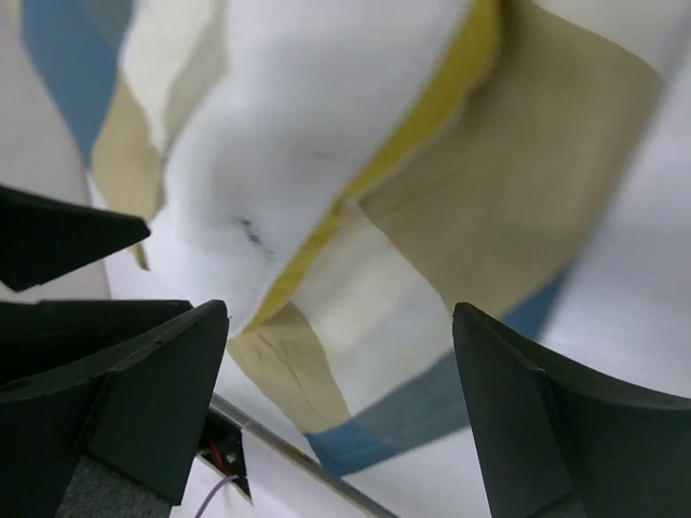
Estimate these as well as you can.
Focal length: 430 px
front-most of pixel 528,349, pixel 626,40 - pixel 528,349
camera range to pixel 105,231 - 0.234 metres
pixel 141,198 distance from viewpoint - 0.344 metres
